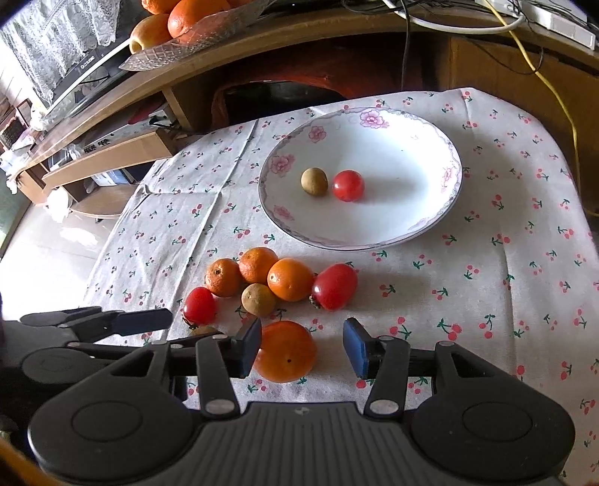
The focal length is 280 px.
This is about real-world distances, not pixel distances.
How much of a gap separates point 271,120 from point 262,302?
0.898 feet

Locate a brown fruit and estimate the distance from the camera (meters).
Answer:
[314,181], 0.239 meters

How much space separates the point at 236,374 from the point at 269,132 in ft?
1.087

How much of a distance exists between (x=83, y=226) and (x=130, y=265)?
105.7 centimetres

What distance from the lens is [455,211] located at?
21.2 centimetres

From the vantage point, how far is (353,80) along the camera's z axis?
0.334m

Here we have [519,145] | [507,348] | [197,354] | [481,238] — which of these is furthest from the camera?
[519,145]

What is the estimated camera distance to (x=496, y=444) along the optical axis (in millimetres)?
37

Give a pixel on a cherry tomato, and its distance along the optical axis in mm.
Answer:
[347, 184], 226 mm

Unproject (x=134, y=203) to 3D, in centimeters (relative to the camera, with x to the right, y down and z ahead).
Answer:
(-24.6, -8.3, 35.2)

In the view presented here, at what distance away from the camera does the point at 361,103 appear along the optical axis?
30.3 centimetres

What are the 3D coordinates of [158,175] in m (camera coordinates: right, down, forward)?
(-0.219, -0.131, 0.375)

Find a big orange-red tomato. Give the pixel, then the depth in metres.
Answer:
[284,351], 0.152 metres

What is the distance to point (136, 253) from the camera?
29.8 cm

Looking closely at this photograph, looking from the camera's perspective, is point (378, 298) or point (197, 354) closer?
point (197, 354)

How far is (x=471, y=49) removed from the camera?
0.674ft

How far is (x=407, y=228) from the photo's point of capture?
19.9cm

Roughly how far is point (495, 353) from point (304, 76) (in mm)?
392

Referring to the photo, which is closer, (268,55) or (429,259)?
(429,259)

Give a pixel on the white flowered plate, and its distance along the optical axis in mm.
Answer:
(393, 209), 224 mm

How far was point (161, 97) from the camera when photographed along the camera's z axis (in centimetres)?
40.0
